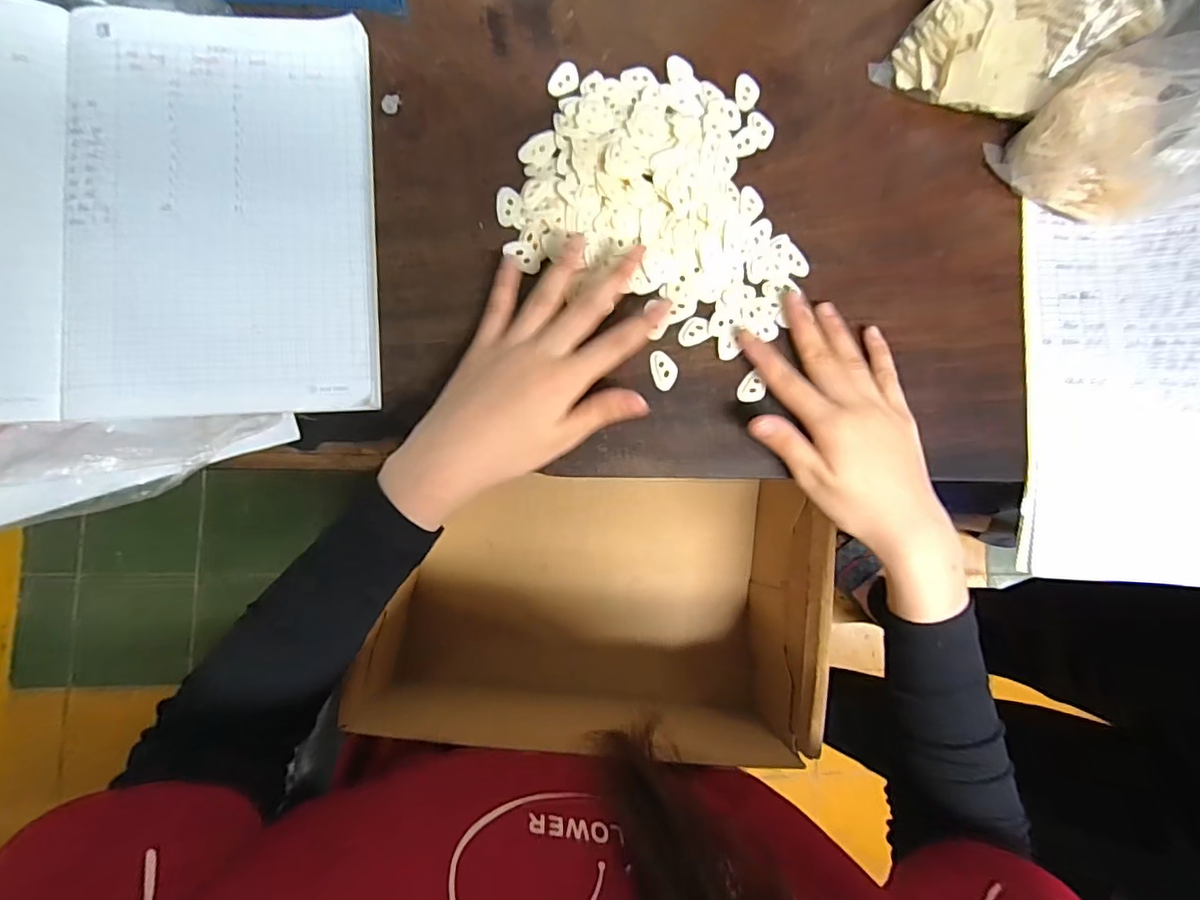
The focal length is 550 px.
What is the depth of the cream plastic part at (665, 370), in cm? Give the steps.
Edges: (659, 350), (667, 391)
True size ≈ 2.8 cm
Size in pixels = √((667 - 659)² + (391 - 350)²) = 42 px
Depth = focal length · true size / size in pixels = 550 · 2.8 / 42 = 36.7 cm
